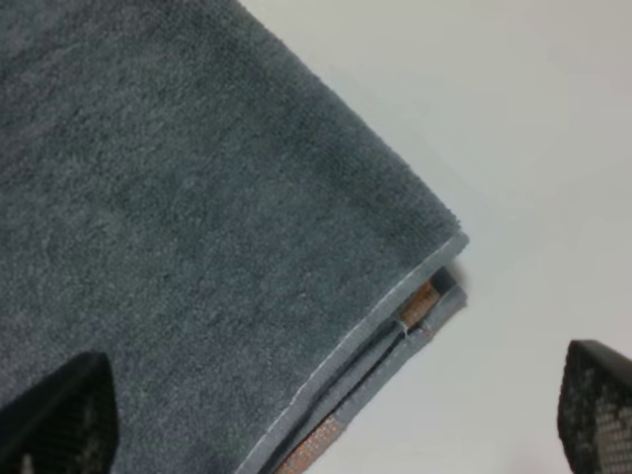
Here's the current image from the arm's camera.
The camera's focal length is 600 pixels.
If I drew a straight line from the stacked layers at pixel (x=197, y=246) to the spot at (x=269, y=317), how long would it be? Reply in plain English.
Estimated: 3.4 cm.
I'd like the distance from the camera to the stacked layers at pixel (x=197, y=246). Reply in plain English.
Roughly 20.1 cm from the viewpoint.
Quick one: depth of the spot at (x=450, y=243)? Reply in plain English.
Maybe 20.6 cm.
